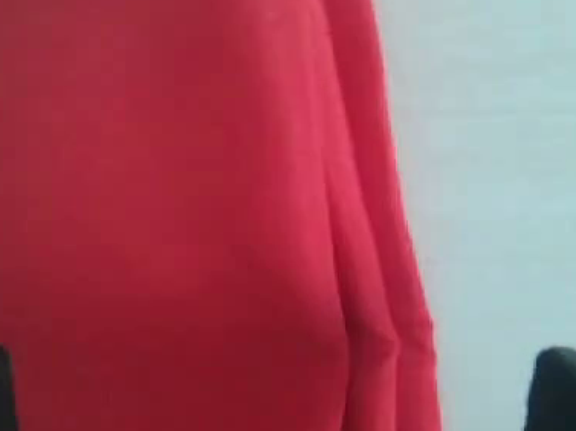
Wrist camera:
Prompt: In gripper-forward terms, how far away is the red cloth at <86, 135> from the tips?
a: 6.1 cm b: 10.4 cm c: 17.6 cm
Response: a

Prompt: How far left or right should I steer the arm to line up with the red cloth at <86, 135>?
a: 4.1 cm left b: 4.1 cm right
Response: a

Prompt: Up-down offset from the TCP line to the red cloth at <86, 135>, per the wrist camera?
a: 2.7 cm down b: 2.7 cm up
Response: b

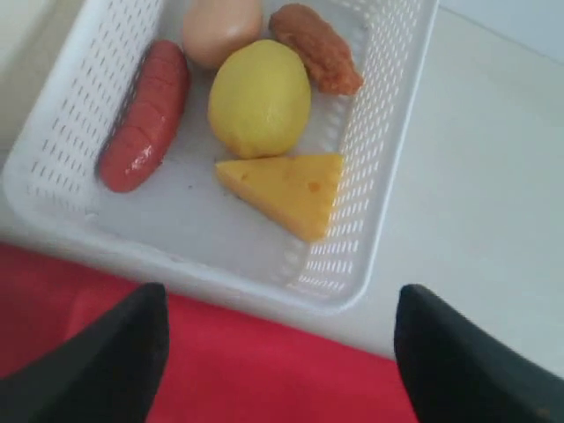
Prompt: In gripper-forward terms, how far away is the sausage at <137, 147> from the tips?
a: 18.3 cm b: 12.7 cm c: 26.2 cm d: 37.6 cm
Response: b

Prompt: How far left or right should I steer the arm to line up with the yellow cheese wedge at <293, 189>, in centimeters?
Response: 0.7 cm right

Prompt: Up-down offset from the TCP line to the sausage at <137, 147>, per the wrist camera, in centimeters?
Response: 1.6 cm up

